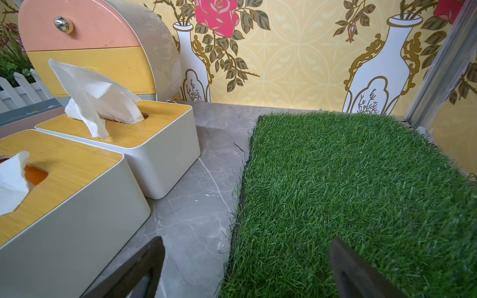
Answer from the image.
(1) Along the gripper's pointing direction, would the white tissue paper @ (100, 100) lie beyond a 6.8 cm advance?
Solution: yes
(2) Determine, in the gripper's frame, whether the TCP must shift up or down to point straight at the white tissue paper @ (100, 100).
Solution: up
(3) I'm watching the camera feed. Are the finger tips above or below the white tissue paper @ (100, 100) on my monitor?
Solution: below
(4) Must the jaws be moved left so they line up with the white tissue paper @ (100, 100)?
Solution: yes
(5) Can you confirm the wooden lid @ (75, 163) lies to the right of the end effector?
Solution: no
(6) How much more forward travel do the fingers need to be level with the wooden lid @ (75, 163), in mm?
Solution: 97
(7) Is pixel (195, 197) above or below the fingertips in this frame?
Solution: above
